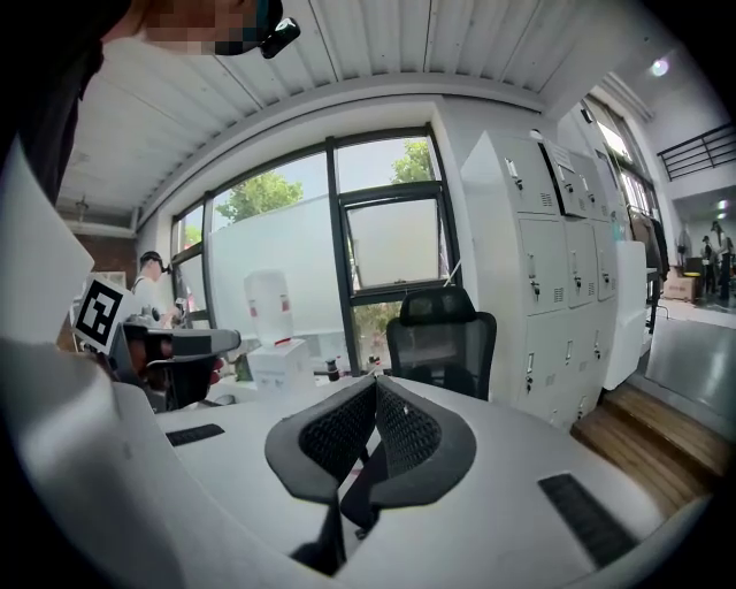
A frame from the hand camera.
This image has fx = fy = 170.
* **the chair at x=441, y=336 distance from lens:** 2.5 ft.
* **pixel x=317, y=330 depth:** 5.0 ft.
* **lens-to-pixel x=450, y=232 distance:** 4.2 ft.
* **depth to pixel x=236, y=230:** 5.2 ft.
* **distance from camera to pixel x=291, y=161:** 4.7 ft.
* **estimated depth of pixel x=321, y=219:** 4.7 ft.
